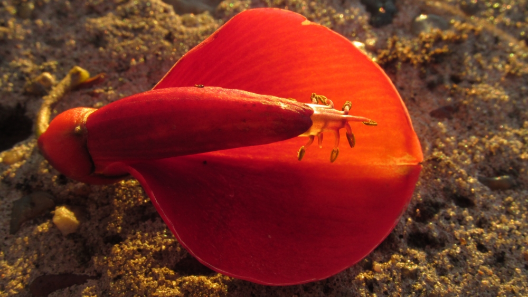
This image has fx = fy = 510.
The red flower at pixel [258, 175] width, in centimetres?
3.4 centimetres
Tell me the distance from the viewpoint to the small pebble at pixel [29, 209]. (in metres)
0.071 metres
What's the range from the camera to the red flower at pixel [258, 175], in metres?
0.065 metres
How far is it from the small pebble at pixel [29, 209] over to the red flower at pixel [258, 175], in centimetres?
3.3 centimetres
